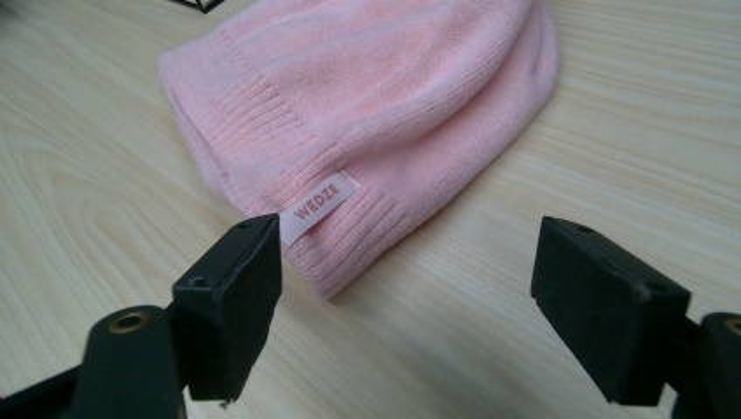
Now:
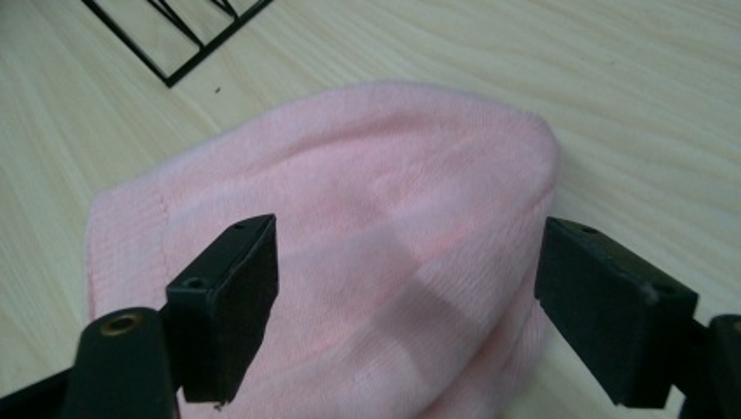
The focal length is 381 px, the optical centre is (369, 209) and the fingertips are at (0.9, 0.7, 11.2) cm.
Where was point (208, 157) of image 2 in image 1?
[269, 4]
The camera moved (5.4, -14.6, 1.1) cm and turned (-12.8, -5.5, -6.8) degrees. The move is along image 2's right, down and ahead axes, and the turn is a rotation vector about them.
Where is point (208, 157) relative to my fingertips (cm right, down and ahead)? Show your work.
Match in image 1: (269, 4)
Lens distortion: small
Corrected for the turn = (269, 4) rotated by (12.8, 5.5, 6.8) degrees = (328, -128)
Shift in y = -128 − 157 = -285 px
Pixels from centre = -128 − 209 = -337 px
Depth = (focal length × move down − pixels from centre × move ahead) ÷ shift = (381 × (-14.6) − (-337) × 1.1) ÷ (-285) = (-5562.6 − (-370.7)) ÷ (-285) = -5191.9 ÷ (-285) = 18.2 cm
Right of the camera = (x − centre x) × depth ÷ focal length = (208 − 369) × 18.2 ÷ 381 = -7.7 cm
Down from the camera = (y − centre y) × depth ÷ focal length = (157 − 209) × 18.2 ÷ 381 = -2.5 cm
Offset = (right, down, depth) − fingertips = (-7.7, -2.5, 18.2) − (0.9, 0.7, 11.2) = (-8.6, -3.2, 7.0) cm
Between the fingers? no
